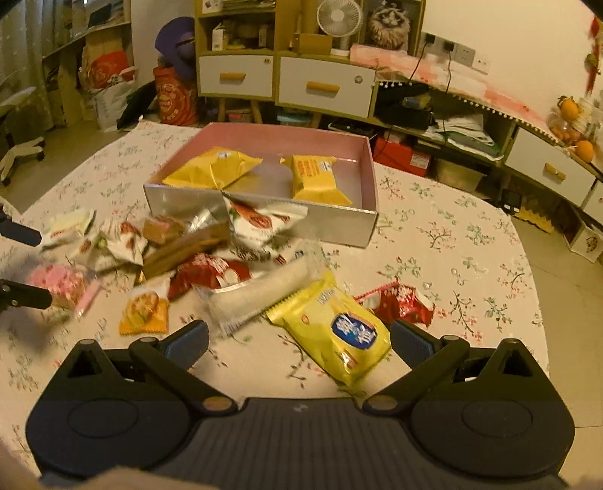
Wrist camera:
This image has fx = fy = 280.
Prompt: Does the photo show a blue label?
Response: Yes

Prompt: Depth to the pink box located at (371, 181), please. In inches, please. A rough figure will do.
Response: ~12 in

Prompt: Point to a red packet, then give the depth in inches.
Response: (400, 302), 8 in

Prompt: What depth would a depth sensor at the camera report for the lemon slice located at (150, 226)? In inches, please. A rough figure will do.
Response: Not found

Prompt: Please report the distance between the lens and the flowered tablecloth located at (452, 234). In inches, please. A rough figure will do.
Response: ~13 in

